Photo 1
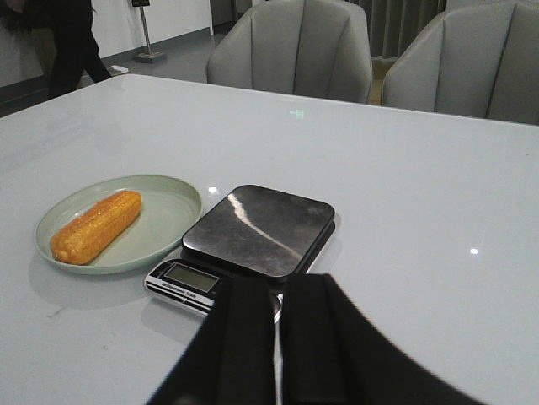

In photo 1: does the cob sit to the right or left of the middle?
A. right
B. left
B. left
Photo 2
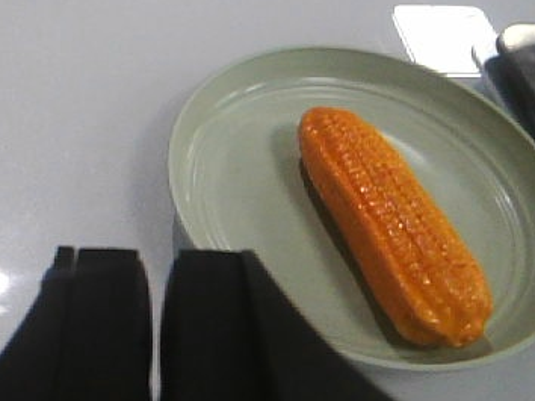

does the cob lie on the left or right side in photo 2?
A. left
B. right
B. right
